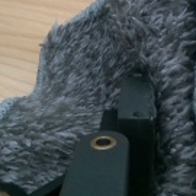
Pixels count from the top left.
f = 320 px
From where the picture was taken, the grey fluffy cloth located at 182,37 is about 0.088 m away.
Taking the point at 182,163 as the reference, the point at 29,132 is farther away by 0.027 m.
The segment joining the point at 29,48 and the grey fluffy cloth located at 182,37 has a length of 0.150 m.
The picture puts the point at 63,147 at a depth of 0.101 m.
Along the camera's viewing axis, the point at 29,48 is 0.219 m out.
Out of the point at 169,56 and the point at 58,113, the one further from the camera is the point at 58,113.
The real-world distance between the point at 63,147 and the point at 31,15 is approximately 0.166 m.
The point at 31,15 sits 0.242 m from the camera.
